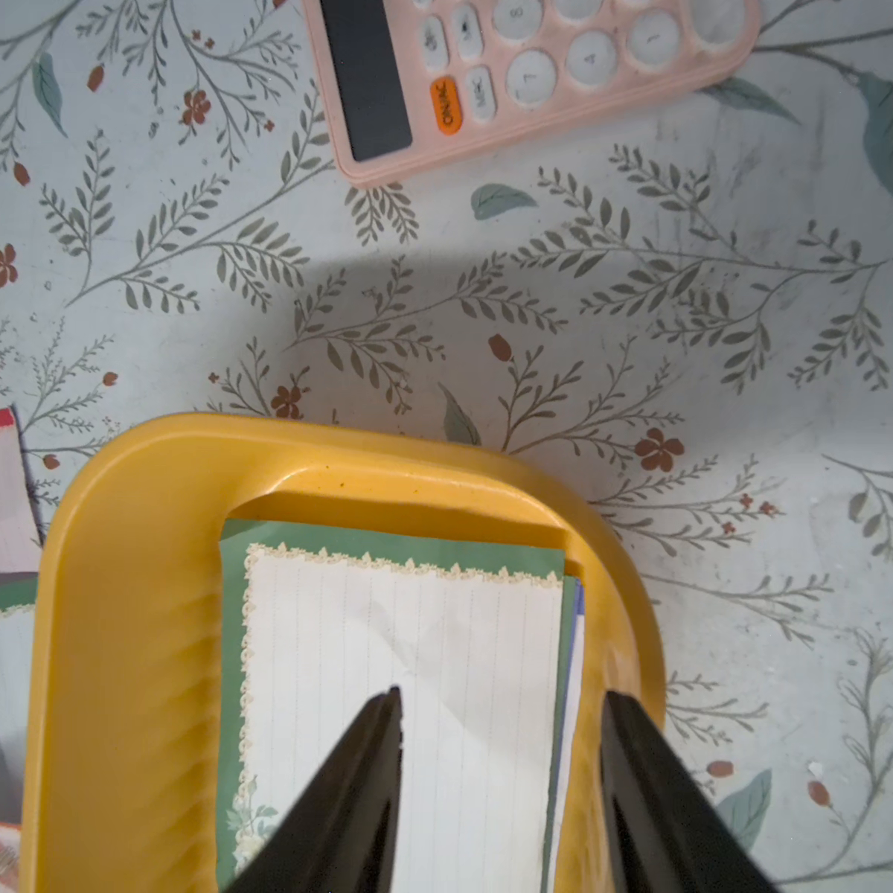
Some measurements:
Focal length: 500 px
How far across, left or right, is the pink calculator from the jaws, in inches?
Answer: 0.8 in left
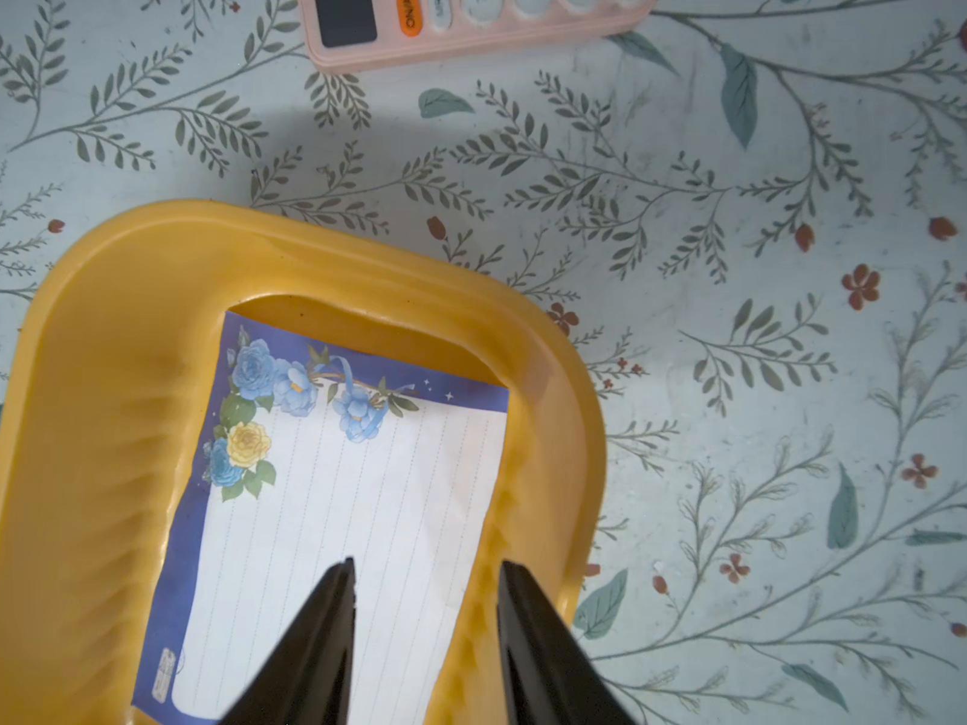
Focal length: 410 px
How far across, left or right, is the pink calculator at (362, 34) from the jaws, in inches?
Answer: 1.1 in left
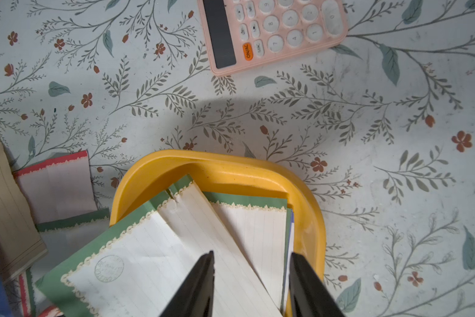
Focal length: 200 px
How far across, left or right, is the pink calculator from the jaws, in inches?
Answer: 0.6 in right
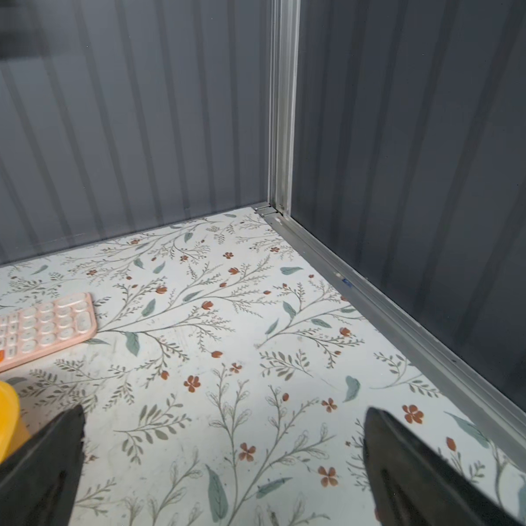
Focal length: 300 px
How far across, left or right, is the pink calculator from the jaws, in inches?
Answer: 10.2 in left
